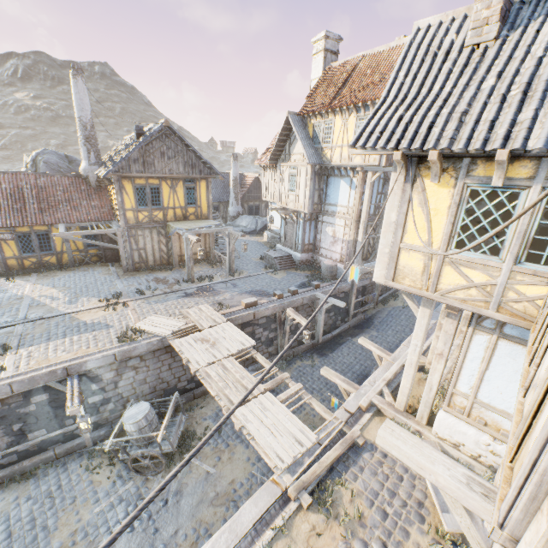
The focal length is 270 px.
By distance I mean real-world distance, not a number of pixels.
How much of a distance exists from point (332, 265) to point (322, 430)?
36.9 ft

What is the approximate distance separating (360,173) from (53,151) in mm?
26446

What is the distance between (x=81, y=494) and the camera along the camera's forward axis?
8.66 m

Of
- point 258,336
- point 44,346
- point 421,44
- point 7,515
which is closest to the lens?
point 421,44

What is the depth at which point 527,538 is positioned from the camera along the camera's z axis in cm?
179

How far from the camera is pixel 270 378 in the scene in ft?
45.4

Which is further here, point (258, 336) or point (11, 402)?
point (258, 336)

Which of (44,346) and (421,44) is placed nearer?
(421,44)

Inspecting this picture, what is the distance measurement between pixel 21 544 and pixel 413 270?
1257 centimetres

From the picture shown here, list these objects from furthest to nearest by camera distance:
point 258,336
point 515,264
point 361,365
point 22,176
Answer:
point 22,176, point 361,365, point 258,336, point 515,264

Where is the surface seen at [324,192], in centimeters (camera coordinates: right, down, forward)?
(332, -541, 1814)

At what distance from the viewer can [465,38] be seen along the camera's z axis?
19.0 ft

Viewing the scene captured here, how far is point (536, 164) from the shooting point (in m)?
4.44

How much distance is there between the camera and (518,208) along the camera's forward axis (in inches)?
185

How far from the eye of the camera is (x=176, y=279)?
55.5 feet

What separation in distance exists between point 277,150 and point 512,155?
666 inches

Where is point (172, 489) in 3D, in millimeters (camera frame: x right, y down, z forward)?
(-3292, 6987, 8891)

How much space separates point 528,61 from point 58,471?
53.6 ft

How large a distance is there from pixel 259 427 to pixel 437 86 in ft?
28.9

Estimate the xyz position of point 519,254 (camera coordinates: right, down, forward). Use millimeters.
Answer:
(4330, -340, 4836)

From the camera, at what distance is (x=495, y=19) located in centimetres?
525

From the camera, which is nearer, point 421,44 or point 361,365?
point 421,44

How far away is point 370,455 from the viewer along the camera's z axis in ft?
22.3
